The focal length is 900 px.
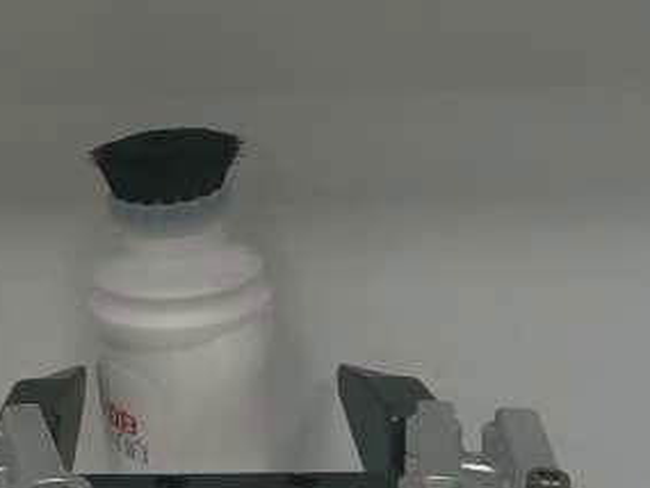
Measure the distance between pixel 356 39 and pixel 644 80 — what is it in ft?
0.223

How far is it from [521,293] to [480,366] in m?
0.021

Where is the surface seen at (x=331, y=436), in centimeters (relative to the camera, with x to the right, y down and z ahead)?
(0.1, 5.0, 24.2)

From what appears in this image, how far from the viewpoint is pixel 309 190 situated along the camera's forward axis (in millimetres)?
226

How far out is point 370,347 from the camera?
9.31 inches

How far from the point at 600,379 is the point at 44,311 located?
142 millimetres

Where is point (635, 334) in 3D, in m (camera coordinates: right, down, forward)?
(0.075, 0.022, 0.240)

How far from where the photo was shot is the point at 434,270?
232 millimetres

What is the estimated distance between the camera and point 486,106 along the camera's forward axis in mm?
223

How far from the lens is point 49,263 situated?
0.226m

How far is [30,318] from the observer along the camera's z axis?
22.9 cm

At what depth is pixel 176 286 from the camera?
0.181 m

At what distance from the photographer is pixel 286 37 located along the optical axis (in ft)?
0.709

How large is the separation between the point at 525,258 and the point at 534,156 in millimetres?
25

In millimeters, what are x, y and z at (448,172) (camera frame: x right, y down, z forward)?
(29, -18, 227)

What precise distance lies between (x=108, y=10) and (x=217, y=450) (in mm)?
107

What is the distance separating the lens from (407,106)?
22.2 centimetres
